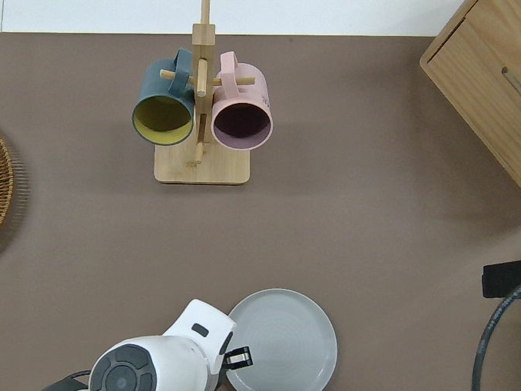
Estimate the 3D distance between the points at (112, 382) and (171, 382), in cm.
5.7
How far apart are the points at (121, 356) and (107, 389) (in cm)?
3.3
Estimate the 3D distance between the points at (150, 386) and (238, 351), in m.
0.274
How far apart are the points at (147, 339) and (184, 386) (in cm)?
6.3
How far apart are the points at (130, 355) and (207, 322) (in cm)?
15.0
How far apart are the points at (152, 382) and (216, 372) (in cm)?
14.9
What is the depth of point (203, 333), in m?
0.643
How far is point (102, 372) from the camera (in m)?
0.515
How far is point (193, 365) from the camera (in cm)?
57.8
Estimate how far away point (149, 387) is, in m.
0.501
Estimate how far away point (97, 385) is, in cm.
51.3
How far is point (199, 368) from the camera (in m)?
0.604
